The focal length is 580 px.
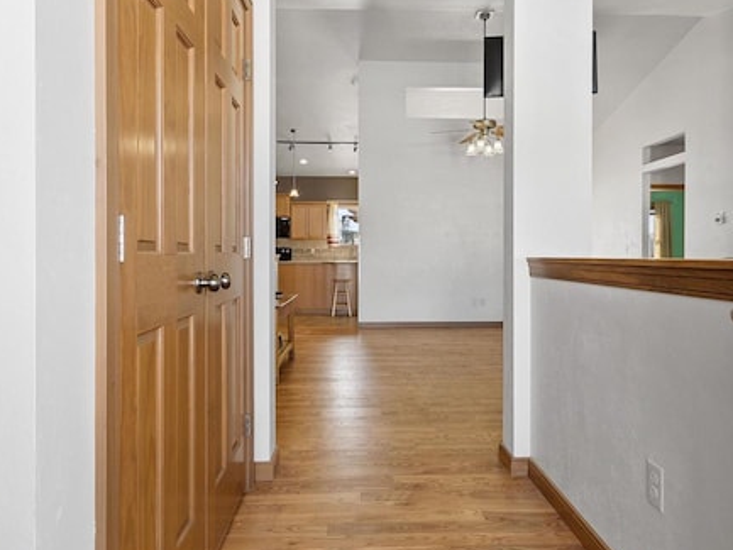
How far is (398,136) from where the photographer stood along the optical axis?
23.5ft

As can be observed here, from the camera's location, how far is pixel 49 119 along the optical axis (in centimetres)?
85

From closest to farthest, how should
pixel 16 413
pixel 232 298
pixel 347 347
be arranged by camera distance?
pixel 16 413, pixel 232 298, pixel 347 347

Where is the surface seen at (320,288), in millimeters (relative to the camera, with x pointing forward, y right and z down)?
(9031, -710, 206)

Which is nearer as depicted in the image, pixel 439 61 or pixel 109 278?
pixel 109 278

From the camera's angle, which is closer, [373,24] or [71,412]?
[71,412]

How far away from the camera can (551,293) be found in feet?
7.73

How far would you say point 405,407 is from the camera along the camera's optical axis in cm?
365

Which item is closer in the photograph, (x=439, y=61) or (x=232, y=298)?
(x=232, y=298)

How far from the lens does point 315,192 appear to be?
1363cm

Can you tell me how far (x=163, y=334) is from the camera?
4.53 feet

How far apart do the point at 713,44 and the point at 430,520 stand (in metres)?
6.03

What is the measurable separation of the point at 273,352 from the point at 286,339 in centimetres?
249

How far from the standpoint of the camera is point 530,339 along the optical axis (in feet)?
8.53

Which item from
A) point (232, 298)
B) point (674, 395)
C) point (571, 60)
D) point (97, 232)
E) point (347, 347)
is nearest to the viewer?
point (97, 232)

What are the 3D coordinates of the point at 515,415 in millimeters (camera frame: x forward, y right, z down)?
(2582, 668, 627)

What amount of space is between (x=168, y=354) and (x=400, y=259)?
592 cm

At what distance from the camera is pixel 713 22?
19.1 feet

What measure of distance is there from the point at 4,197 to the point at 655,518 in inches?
64.3

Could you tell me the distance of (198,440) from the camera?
1697 mm

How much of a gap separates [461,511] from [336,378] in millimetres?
2336

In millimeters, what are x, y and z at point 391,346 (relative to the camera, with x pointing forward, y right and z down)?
(5930, 263, 726)

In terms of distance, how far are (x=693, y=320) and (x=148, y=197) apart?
4.19 feet
